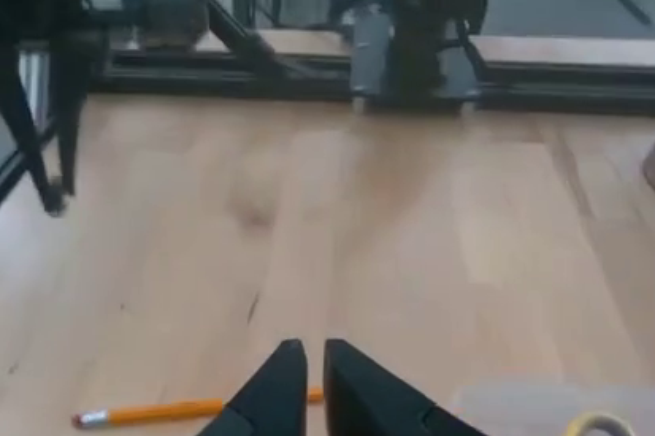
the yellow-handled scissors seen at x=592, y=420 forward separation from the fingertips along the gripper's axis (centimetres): 11.8
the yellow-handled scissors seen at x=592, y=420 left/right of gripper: right
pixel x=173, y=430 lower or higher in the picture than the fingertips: lower
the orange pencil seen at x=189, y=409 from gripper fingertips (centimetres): 19.6
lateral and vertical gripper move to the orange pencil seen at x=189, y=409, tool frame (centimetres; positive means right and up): (-5.8, -11.3)
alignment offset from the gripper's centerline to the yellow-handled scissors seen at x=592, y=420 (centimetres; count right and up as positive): (14.8, -9.8)
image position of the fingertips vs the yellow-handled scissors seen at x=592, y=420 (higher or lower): higher
